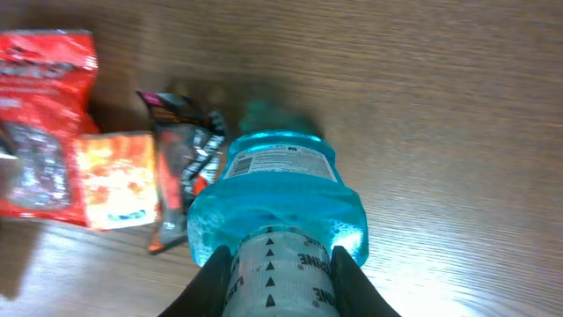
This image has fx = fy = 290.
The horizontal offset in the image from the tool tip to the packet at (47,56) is 172 mm left.
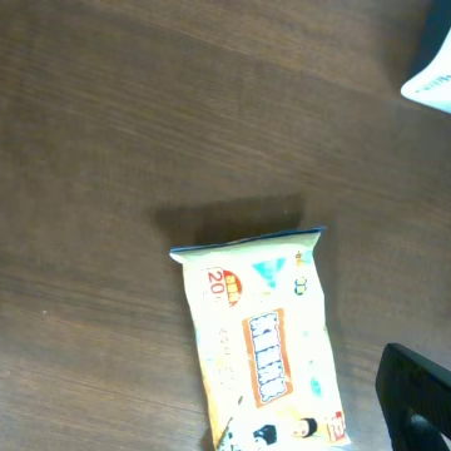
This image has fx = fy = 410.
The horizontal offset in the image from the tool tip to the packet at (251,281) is 60 mm right.
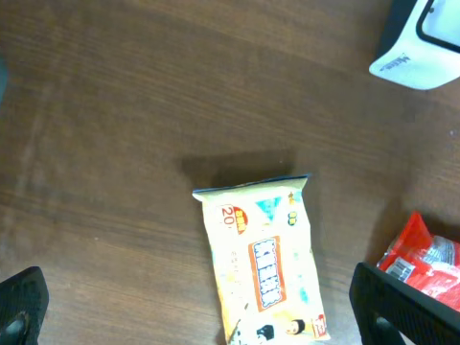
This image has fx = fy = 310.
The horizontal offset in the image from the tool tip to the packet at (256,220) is 61 mm right.
